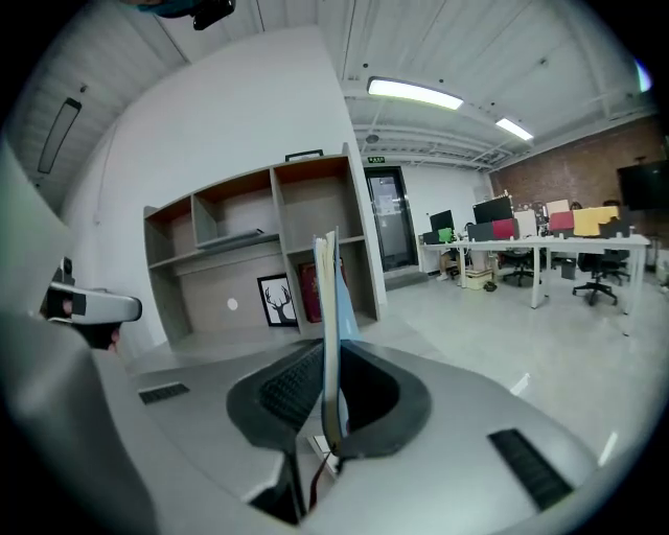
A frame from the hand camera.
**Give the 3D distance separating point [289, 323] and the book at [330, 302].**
526 millimeters

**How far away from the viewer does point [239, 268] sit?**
574 millimeters

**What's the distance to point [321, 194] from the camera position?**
577 millimeters

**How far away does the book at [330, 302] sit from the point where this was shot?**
105 millimeters

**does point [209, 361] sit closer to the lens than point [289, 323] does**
yes

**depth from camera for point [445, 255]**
2799 millimeters

